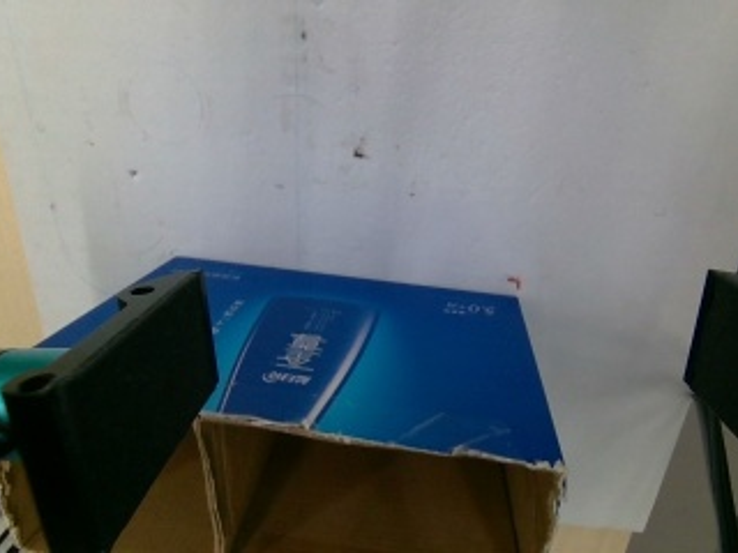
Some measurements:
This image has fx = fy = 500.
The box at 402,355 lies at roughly 25.7 cm from the camera.
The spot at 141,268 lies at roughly 37.2 cm from the camera.
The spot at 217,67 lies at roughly 31.2 cm from the camera.
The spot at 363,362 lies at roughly 24.9 cm from the camera.
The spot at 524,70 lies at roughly 28.7 cm from the camera.
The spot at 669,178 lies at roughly 29.7 cm from the camera.
